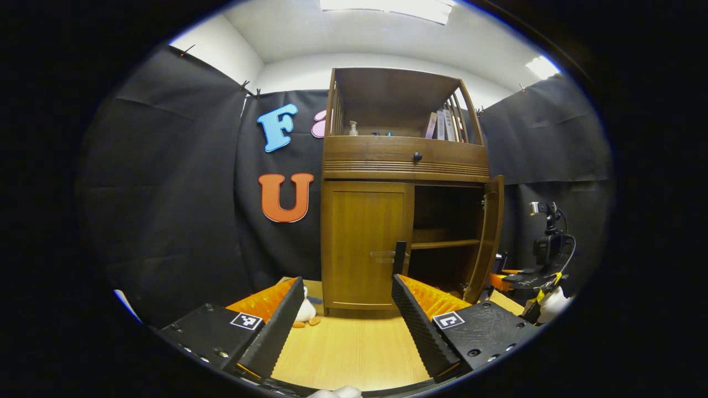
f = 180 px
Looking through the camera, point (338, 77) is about 58.9 cm away.
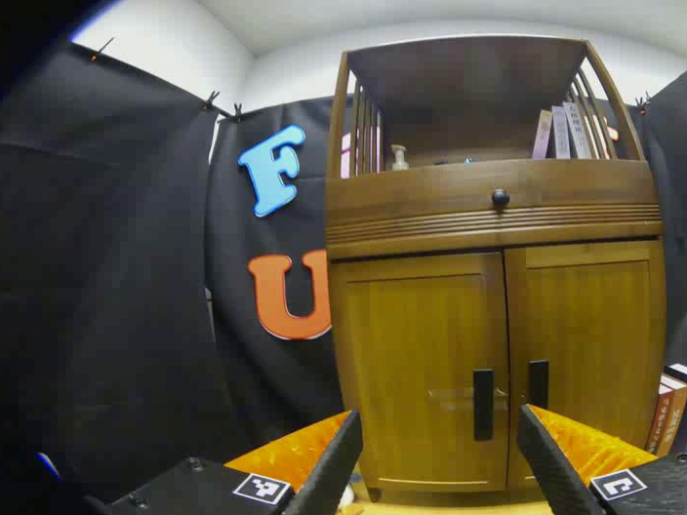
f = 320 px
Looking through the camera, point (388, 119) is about 85.5 cm away.
